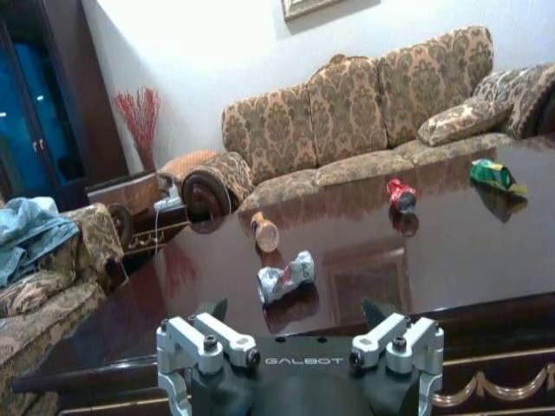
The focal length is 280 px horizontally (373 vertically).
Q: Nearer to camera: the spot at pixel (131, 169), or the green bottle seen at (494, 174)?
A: The green bottle seen at (494, 174)
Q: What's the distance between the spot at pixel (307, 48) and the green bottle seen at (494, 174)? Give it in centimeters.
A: 192.5cm
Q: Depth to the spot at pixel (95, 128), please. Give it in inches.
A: 101.9in
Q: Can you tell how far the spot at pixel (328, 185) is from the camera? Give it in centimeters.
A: 165.8cm
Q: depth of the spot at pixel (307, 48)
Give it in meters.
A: 2.418m
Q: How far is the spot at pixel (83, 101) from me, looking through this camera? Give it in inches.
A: 98.1in
